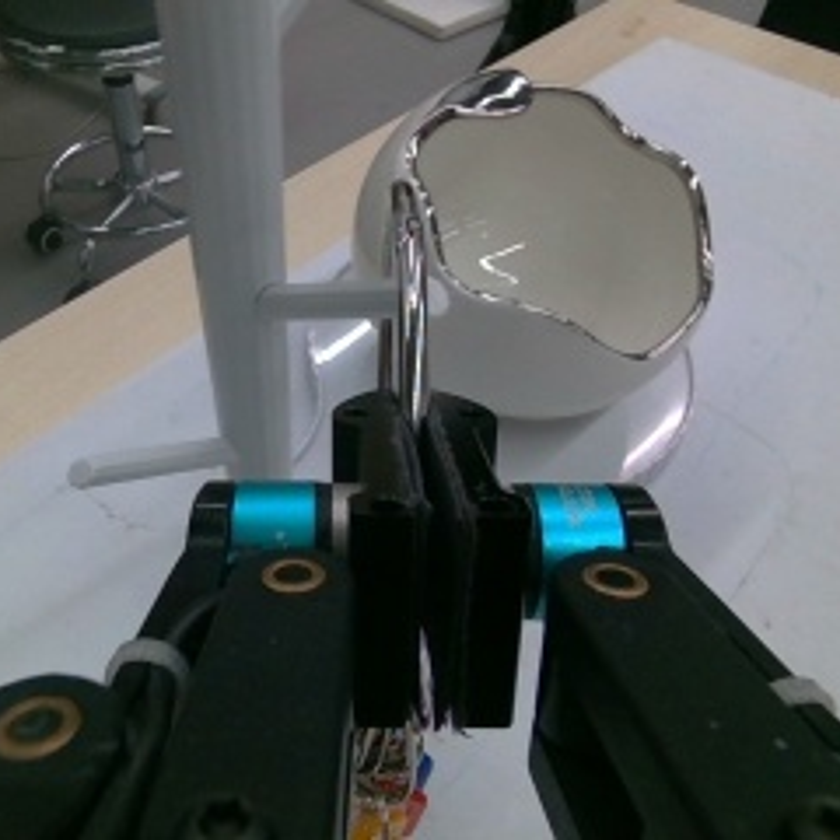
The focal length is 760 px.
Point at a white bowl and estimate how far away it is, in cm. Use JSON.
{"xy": [561, 215], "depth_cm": 31.6}
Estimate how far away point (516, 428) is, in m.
0.30
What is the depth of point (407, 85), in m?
1.79
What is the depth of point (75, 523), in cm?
29.0
